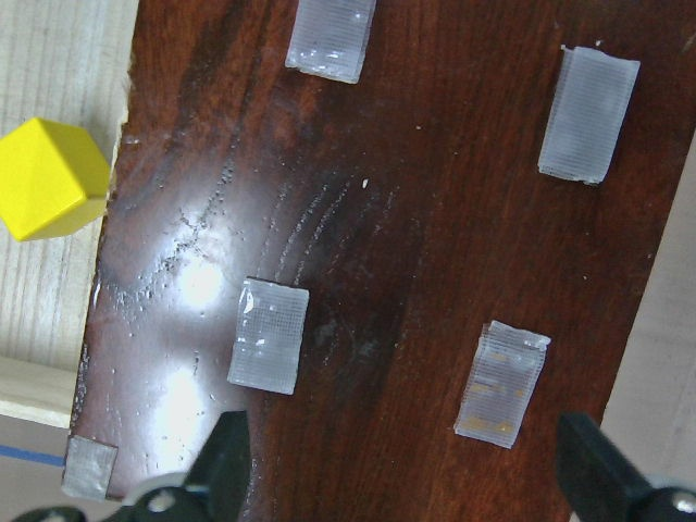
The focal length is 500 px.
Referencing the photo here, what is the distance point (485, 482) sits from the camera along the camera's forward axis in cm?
25.6

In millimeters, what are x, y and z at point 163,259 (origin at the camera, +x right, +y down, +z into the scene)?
(-86, -2, 232)

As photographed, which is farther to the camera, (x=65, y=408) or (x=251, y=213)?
(x=65, y=408)

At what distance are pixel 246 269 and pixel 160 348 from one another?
0.184 feet

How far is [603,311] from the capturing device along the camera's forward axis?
0.807 feet

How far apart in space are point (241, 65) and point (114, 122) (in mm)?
128

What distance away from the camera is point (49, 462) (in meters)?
0.464

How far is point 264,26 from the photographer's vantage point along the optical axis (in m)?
0.220

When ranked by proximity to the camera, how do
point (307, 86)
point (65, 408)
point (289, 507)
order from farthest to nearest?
point (65, 408)
point (289, 507)
point (307, 86)

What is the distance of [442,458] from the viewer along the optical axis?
253mm

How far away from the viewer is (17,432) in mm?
458

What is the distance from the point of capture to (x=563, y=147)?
0.760 feet

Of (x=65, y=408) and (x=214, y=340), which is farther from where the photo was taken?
(x=65, y=408)

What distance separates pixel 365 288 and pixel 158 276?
97mm

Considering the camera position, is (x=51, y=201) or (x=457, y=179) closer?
(x=457, y=179)

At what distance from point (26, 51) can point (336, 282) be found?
24.0 centimetres

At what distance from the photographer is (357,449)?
251 mm

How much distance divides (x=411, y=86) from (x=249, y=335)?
5.36 inches

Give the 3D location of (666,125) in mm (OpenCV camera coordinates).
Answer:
(147, -64, 234)

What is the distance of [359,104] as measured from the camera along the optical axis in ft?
0.743

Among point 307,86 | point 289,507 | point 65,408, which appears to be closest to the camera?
point 307,86

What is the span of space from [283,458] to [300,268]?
0.096m

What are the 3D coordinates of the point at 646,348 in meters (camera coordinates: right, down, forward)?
(0.277, 0.080, 0.471)
